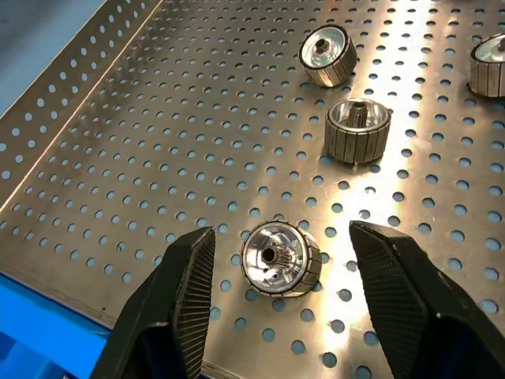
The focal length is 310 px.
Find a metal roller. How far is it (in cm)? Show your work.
Location: (358, 122)
Opposite edges: (356, 163), (358, 99)
Size in the image = sqrt((358 - 356)**2 + (163 - 99)**2) = 64 px
True size ~ 3.7 cm
Depth = focal length * true size / size in the image = 310 * 3.7 / 64 = 17.9 cm
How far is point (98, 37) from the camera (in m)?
0.281
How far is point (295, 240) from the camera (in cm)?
15.1
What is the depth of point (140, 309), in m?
0.066
